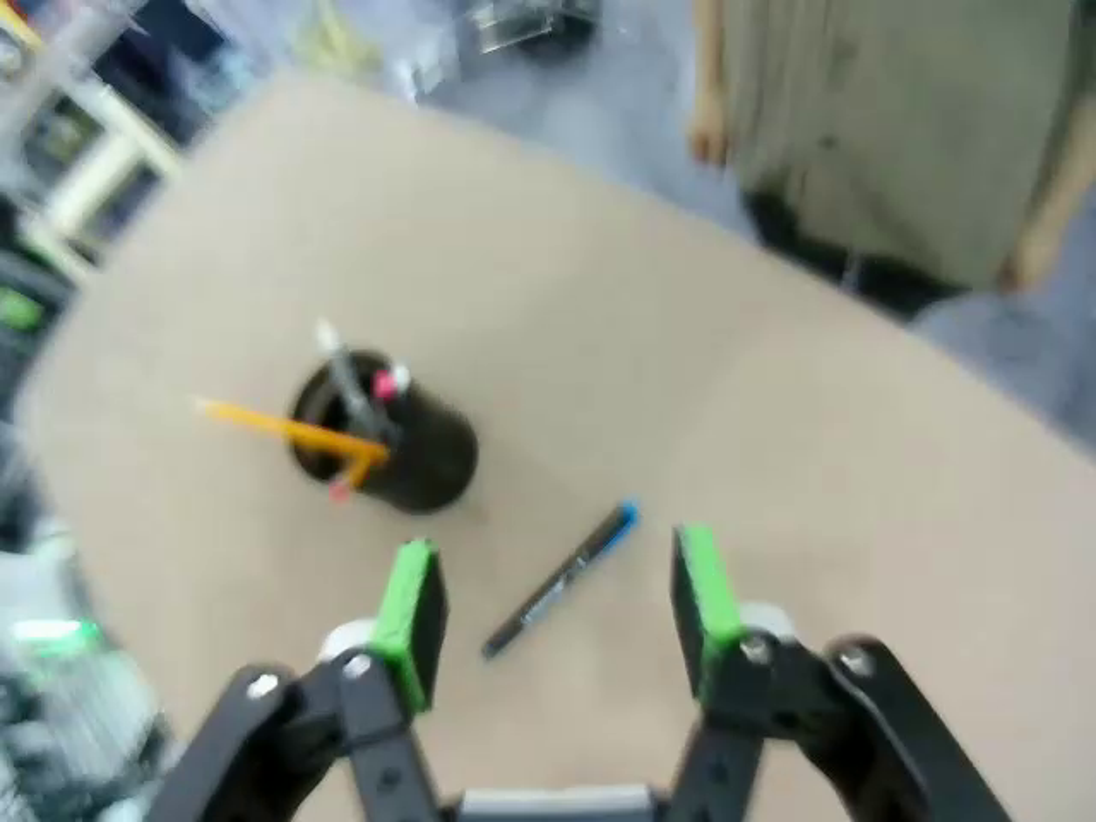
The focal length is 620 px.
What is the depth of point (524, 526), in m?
0.39
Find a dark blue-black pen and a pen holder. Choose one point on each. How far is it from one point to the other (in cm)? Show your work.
Dark blue-black pen: pixel (557, 579), depth ≈ 36.4 cm
Pen holder: pixel (403, 447), depth ≈ 32.9 cm
Offset across the image ≈ 11.6 cm
Depth offset = 36.4 − 32.9 = 3.5 cm
Straight-line distance = √(offset across the image² + depth offset²) = √(11.6² + 3.5²) = 12.1 cm
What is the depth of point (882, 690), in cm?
8.4
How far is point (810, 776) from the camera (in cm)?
29.3
